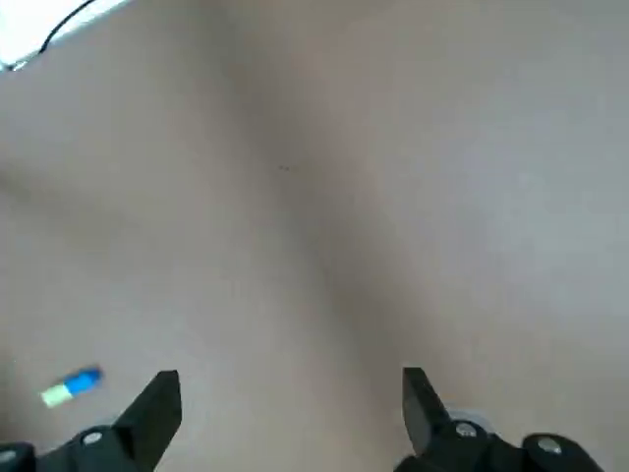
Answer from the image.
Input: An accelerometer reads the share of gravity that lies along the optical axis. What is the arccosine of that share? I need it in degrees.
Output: 8 deg.
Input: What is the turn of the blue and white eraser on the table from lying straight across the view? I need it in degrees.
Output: 27 deg.
